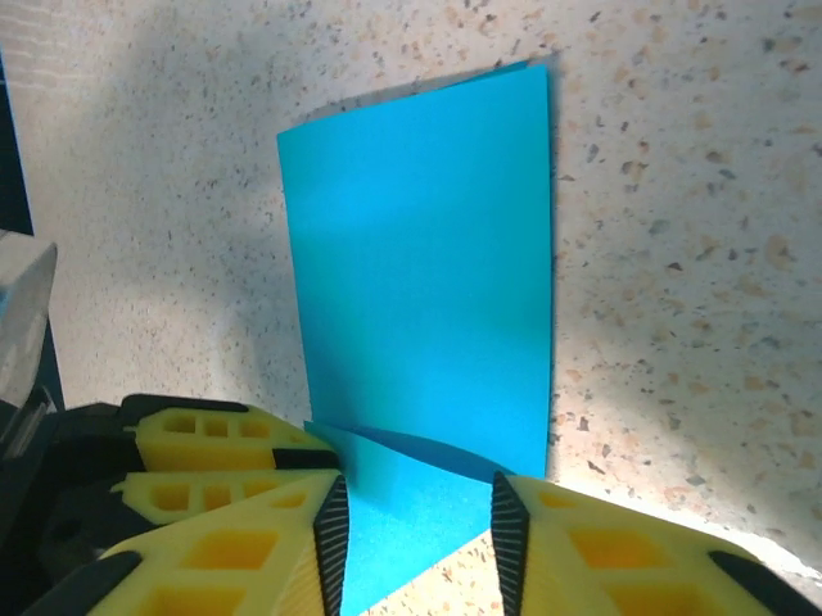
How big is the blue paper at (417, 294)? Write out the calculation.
Actual span ≈ 9.6 cm
Edge pixels: (413, 98), (420, 436)
Apparent span = √((420 − 413)² + (436 − 98)²) = 338 px
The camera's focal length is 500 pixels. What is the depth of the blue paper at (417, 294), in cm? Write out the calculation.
Depth = focal length × actual span ÷ apparent span = 500 × 9.6 ÷ 338 = 14.2 cm
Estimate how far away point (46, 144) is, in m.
0.445
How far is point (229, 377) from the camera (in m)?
0.244
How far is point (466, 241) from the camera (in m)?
0.128
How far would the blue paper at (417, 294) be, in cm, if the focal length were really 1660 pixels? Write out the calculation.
Depth = focal length × actual span ÷ apparent span = 1660 × 9.6 ÷ 338 = 47.1 cm
